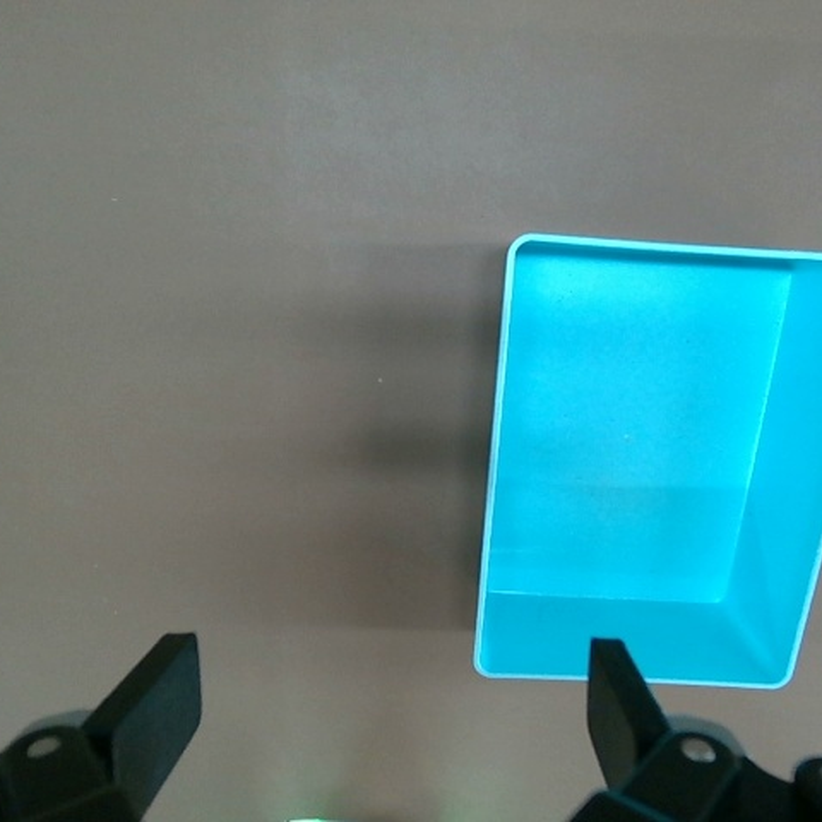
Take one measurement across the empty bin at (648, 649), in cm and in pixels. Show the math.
Physical size: about 33.1 cm
Edge pixels: (665, 682), (700, 247)
Apparent size = sqrt((700 - 665)^2 + (682 - 247)^2) = 436 px
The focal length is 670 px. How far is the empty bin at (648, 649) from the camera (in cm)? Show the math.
Distance from the camera = focal length * physical size / apparent size = 670 * 33.1 / 436 = 50.9 cm
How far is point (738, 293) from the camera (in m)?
0.509
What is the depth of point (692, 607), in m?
0.582
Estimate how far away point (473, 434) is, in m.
0.541
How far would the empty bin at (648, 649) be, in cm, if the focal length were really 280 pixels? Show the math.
Distance from the camera = focal length * physical size / apparent size = 280 * 33.1 / 436 = 21.3 cm
